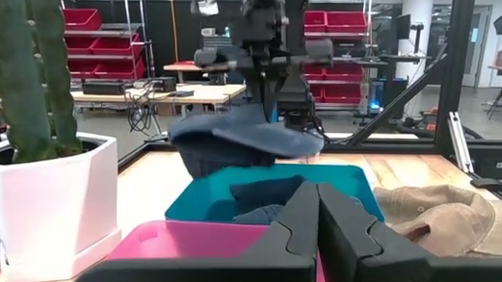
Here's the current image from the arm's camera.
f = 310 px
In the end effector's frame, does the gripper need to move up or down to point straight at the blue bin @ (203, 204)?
Move the gripper down.

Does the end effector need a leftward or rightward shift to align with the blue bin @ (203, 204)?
Easy: left.

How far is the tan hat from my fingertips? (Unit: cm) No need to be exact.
Distance is 29 centimeters.

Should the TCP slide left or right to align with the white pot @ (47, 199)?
Pretty sure it's left.

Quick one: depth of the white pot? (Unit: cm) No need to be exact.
That's 33 centimeters.

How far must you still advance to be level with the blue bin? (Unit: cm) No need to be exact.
Around 30 centimeters forward.

